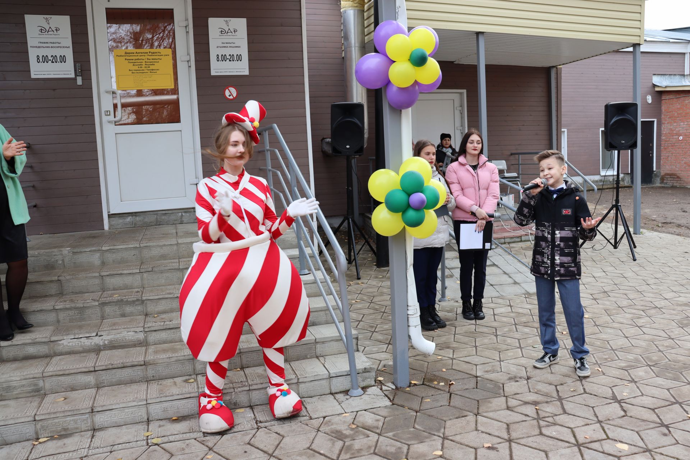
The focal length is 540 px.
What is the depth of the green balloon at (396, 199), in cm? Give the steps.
Edge pixels: (384, 200), (408, 200)
True span: about 14.5 cm
Apparent span = 408 - 384 = 24 px
Distance from the camera = focal length * true span / apparent span = 540 * 14.5 / 24 = 326.2 cm
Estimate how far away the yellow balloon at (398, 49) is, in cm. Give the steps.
Edge pixels: (398, 33), (398, 61)
True span: about 16.3 cm
Apparent span = 61 - 33 = 28 px
Distance from the camera = focal length * true span / apparent span = 540 * 16.3 / 28 = 314.4 cm
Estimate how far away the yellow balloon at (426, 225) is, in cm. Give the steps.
Edge pixels: (411, 235), (435, 213)
True span: about 20.1 cm
Apparent span = sqrt((435 - 411)^2 + (235 - 213)^2) = 33 px
Distance from the camera = focal length * true span / apparent span = 540 * 20.1 / 33 = 328.9 cm
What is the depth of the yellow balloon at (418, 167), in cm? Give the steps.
Edge pixels: (400, 166), (432, 176)
True span: about 20.4 cm
Apparent span = sqrt((432 - 400)^2 + (176 - 166)^2) = 34 px
Distance from the camera = focal length * true span / apparent span = 540 * 20.4 / 34 = 324.0 cm
